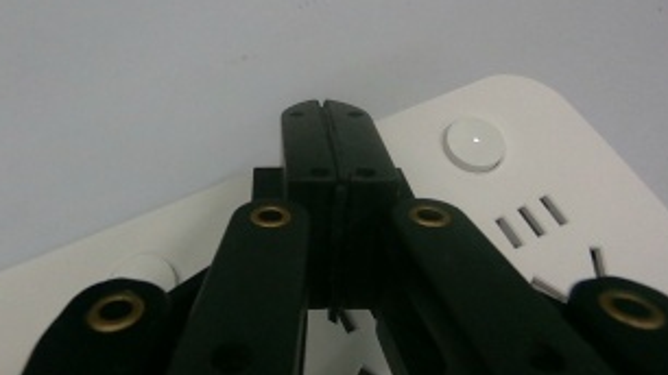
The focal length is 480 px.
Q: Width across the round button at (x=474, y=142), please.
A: 1.5 centimeters.
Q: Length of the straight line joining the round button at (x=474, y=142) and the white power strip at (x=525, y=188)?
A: 1.6 centimeters.
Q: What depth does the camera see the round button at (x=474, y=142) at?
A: 11.8 centimeters.
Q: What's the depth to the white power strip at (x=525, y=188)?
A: 11.4 centimeters.
